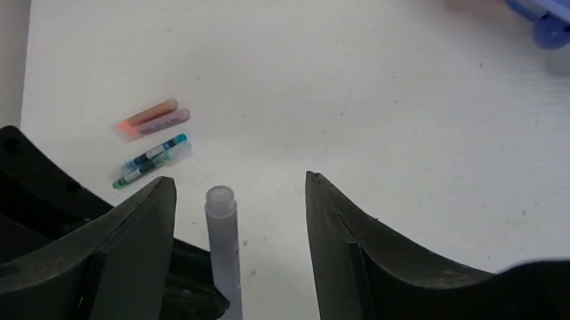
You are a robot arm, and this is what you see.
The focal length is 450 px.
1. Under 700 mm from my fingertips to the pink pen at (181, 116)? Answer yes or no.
Yes
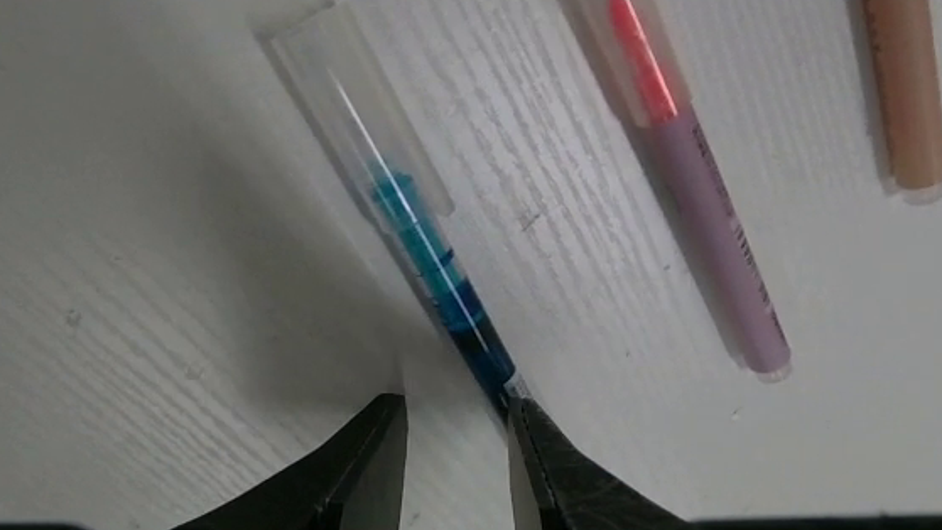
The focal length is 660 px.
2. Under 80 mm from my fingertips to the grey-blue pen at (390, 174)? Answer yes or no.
Yes
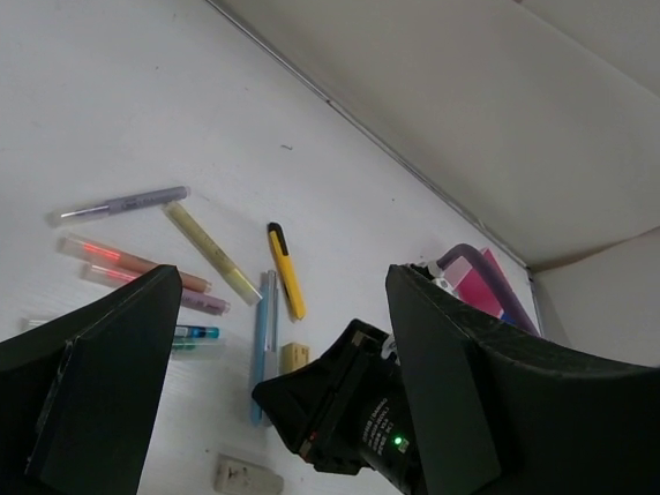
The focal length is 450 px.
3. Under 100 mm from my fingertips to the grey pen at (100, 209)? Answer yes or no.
No
